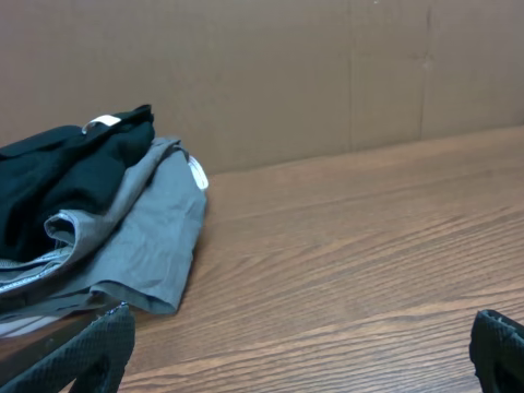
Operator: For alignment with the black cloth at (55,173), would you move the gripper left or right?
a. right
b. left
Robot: b
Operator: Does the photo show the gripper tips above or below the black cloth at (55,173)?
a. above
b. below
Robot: b
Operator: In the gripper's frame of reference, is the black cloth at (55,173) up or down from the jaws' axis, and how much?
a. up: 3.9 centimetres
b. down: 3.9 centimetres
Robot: b
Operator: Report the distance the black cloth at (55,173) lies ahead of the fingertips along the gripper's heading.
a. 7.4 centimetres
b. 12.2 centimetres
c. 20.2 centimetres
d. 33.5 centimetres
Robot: c
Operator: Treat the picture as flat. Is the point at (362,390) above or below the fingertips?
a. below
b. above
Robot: a
